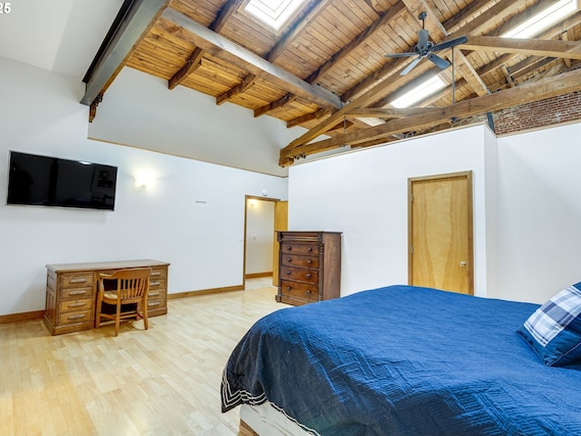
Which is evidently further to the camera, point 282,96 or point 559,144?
point 282,96

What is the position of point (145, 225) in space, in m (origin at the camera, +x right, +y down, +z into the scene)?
(-2.47, 0.12, 4.90)

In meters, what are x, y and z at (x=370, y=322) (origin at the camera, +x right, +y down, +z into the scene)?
(0.43, 0.56, 1.55)

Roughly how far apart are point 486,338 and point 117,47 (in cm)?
386

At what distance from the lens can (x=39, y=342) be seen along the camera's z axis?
313 centimetres

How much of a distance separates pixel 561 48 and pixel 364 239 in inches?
135

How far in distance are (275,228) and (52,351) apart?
16.6 ft

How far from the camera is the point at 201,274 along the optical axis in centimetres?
558

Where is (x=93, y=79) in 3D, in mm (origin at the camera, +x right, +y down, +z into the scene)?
(-2548, -1794, 3731)

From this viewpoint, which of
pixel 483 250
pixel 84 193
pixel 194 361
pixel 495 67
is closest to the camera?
pixel 194 361

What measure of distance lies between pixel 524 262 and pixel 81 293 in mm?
5618

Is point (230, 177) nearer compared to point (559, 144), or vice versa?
point (559, 144)

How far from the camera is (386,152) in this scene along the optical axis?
4397 mm

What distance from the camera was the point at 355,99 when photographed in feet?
18.3

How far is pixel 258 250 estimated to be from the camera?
8.02 m

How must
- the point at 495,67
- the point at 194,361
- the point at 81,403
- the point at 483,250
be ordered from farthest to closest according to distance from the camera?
the point at 495,67 > the point at 483,250 > the point at 194,361 > the point at 81,403

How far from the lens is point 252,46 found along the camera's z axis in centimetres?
437

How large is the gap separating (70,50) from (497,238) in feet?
19.8

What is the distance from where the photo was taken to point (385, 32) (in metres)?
4.23

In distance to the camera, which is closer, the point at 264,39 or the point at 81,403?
the point at 81,403

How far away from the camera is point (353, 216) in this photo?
4.73 m

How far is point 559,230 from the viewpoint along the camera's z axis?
358cm

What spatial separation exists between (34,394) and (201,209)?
3.78 meters
